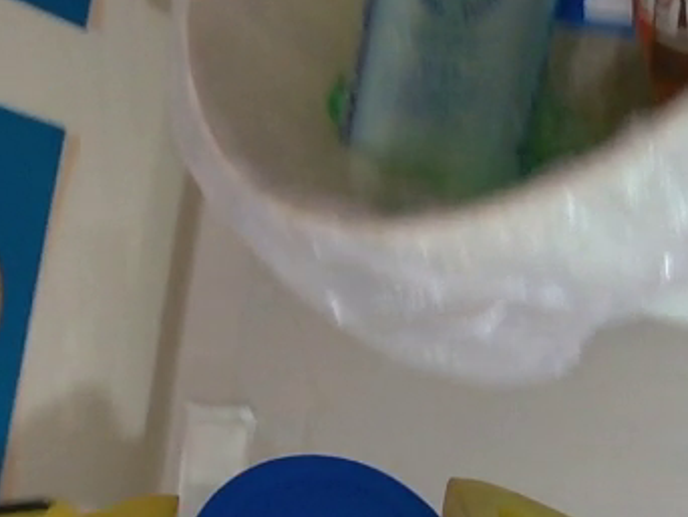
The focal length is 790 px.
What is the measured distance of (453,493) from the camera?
0.299ft

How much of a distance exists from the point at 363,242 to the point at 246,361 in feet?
1.689

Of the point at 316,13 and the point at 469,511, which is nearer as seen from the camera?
the point at 469,511

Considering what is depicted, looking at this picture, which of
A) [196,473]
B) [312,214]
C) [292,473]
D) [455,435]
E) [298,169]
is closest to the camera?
[292,473]

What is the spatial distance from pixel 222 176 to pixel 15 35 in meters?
0.605

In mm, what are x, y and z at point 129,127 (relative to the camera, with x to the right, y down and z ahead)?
(-230, -140, 834)

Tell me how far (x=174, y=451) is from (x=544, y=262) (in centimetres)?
62.5

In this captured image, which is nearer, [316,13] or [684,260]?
[684,260]

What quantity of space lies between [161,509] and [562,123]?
19.8cm

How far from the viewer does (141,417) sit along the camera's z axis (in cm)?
82.0

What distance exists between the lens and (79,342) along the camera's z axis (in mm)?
774

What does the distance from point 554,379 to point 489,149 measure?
0.924ft

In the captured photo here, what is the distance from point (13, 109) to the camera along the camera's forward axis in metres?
0.741

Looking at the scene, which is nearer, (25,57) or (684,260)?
(684,260)

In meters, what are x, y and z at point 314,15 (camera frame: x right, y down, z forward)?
(-0.013, -0.104, 0.336)

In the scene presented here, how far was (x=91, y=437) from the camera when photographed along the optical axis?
776 mm

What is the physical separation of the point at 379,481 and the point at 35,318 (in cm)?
72.6

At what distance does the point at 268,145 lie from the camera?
27.6 centimetres

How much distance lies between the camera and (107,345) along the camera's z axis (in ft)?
2.612

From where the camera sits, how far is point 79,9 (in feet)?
2.624

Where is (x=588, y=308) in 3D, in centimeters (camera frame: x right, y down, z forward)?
(6.2, 1.3, 20.5)

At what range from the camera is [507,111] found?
0.237m

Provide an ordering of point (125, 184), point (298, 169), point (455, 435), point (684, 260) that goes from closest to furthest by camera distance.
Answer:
point (684, 260) → point (298, 169) → point (455, 435) → point (125, 184)
